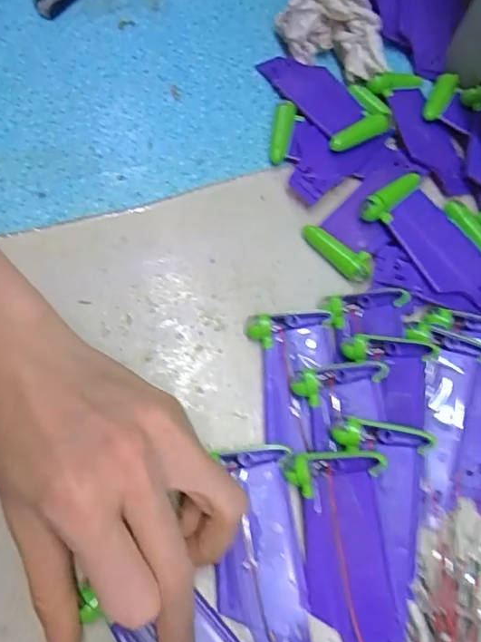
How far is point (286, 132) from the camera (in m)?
0.312
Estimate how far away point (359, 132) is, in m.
0.305
